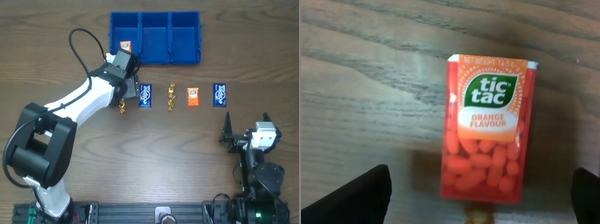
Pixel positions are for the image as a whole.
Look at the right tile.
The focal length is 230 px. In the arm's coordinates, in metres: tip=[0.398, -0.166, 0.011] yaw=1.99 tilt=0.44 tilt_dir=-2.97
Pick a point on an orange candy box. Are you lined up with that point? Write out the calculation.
Orange candy box: at (485, 128)
Spot straight below the gripper: (476, 177)
Error right in the image: about 0.003 m
Error up in the image: about 0.023 m
Image right, in the arm's axes = (cos(yaw), sin(yaw)) = (cos(1.99), sin(1.99)) = (-0.407, 0.913)
Image up, in the arm's axes = (-sin(yaw), cos(yaw)) = (-0.913, -0.407)
Move = error right * image right + error up * image up = 0.003 * (-0.407, 0.913) + 0.023 * (-0.913, -0.407) = (-0.022, -0.007) m
Target = tip + move = (0.398, -0.166) + (-0.022, -0.007) = (0.376, -0.173) m
Length of the move = sqrt((-0.022)^2 + (-0.007)^2) = 0.023 m
Lined up (within 0.02 m)? 0.023 >= 0.02, so no
